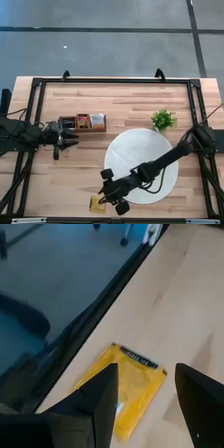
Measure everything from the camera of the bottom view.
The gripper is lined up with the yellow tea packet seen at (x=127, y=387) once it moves 14mm left and 50mm down.
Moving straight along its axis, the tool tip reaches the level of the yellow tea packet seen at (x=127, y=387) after 57mm.
